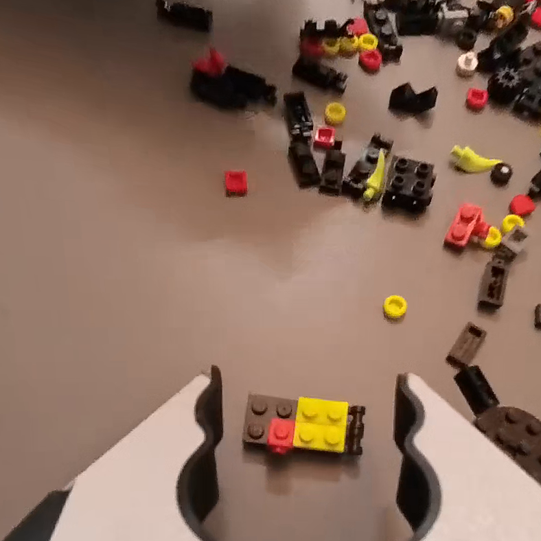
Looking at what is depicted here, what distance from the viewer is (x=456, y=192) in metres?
0.23

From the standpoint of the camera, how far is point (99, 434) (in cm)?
17.5

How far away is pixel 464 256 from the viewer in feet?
0.69

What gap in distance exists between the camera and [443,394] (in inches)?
7.16

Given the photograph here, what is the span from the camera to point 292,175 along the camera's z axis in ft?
0.75

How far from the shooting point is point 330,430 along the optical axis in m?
0.16

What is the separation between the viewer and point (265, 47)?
0.853 feet

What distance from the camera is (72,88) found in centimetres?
24.7

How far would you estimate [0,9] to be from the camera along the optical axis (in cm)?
26.6
